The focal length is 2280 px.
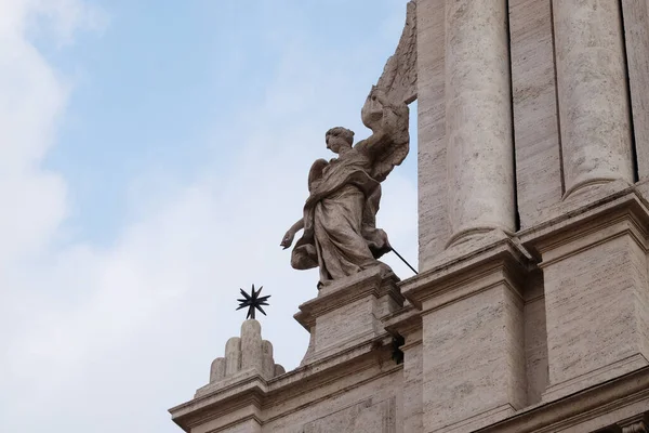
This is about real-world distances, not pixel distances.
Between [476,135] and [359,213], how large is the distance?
1718mm

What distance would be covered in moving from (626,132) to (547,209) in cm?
112

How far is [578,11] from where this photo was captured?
19.3 m

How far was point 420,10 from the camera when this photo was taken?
21.3 m

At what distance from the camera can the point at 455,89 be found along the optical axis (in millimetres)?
19609

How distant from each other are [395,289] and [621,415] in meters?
4.03

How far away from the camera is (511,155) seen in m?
19.1

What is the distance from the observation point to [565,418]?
16109 millimetres

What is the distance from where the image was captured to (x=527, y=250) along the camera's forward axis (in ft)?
58.5

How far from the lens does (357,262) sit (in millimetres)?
19922

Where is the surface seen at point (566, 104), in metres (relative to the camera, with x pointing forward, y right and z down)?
(18.70, 1.99, -0.92)

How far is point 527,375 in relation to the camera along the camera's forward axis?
56.7ft

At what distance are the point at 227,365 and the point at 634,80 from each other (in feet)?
13.9

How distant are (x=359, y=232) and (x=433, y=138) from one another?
108 centimetres

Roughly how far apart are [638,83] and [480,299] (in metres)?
2.49

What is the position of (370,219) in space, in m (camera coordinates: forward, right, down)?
(20.61, 0.42, 0.02)

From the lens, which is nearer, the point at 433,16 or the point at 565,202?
the point at 565,202

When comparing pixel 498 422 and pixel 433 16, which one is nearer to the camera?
pixel 498 422

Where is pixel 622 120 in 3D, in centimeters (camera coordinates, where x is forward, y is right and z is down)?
(1848, 242, -78)

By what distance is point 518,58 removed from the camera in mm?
19750
